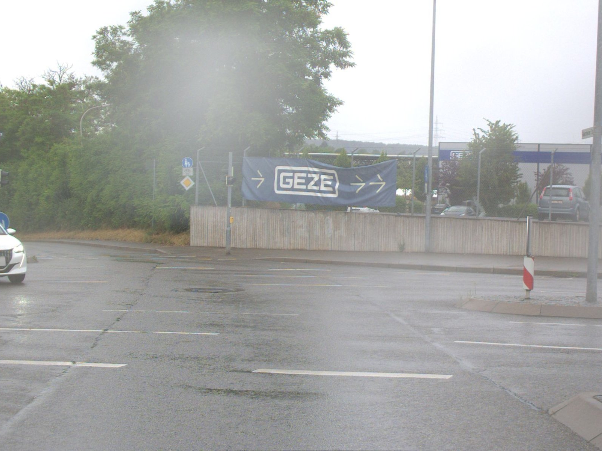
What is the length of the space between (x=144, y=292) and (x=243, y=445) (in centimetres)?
1487

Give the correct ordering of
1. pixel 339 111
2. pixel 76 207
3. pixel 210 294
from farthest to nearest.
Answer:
pixel 76 207 → pixel 339 111 → pixel 210 294

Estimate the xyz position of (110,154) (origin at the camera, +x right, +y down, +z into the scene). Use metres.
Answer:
(-10.58, -3.92, 71.86)

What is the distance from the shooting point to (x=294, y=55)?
48.2 meters

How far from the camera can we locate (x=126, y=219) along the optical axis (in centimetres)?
6703

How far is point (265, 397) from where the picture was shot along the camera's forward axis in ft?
33.7

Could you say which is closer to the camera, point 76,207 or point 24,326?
point 24,326

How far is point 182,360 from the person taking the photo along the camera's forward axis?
12.5 meters

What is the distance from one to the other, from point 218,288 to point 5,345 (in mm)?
10207

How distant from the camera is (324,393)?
10625 mm

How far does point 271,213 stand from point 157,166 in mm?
17458

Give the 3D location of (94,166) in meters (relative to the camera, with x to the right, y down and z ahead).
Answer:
(-11.80, -3.35, 73.73)

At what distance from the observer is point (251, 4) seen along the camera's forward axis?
46.8 m

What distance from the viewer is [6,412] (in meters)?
9.53

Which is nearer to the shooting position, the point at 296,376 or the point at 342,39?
the point at 296,376

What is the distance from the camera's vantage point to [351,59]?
50471 millimetres

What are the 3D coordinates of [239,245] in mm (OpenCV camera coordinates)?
(-1963, 635, 41438)

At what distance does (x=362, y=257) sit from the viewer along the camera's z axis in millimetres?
36832

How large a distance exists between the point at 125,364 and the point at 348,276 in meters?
17.0

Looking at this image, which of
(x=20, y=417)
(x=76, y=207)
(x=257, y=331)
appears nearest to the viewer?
(x=20, y=417)

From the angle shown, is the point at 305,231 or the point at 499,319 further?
the point at 305,231

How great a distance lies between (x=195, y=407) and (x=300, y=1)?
39.2 m

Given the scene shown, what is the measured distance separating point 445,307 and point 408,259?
15742mm
